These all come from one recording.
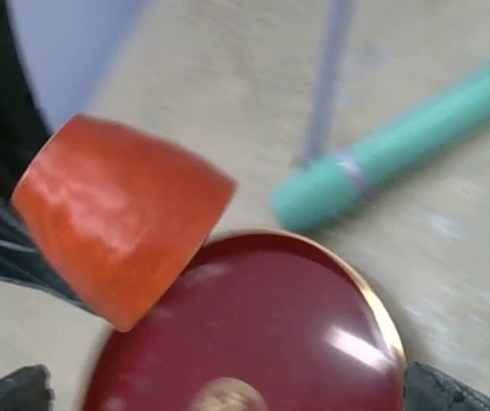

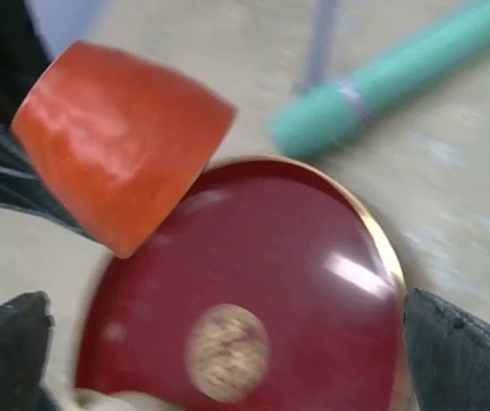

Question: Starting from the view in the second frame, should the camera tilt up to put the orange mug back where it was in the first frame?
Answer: Yes

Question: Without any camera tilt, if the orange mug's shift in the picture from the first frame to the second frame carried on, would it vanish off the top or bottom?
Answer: Top

